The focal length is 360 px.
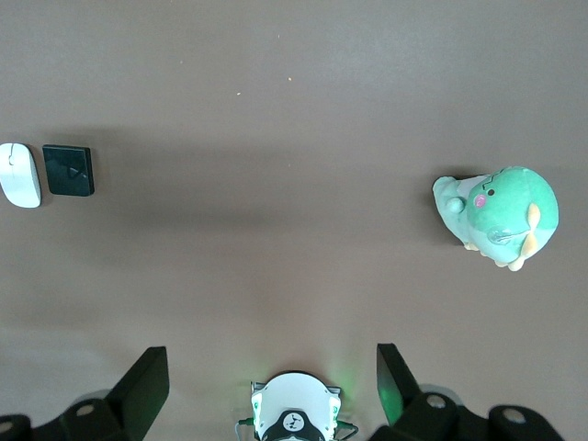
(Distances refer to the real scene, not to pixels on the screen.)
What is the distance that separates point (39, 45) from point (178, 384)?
677mm

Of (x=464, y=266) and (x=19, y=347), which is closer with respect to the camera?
(x=464, y=266)

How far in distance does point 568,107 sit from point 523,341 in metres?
0.43

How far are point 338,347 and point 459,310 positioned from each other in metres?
0.24

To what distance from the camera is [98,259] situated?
66.8 cm

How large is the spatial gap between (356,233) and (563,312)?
0.43 metres

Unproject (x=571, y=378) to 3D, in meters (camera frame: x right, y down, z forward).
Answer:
(0.557, 0.316, 0.712)

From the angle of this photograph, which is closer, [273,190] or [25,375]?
[273,190]

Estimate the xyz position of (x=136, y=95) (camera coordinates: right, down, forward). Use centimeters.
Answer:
(-25.5, -20.3, 56.4)

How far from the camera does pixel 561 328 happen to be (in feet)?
2.21

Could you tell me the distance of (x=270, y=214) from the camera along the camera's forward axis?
2.042 feet

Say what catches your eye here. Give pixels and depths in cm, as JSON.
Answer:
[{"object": "mouse", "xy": [18, 175], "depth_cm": 59.9}]

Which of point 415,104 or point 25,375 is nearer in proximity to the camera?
point 415,104

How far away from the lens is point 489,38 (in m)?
0.51

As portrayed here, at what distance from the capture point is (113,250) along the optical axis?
660 mm

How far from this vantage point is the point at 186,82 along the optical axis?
1.817ft

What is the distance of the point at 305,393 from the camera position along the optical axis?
0.70 m

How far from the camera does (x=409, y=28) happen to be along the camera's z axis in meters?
0.52
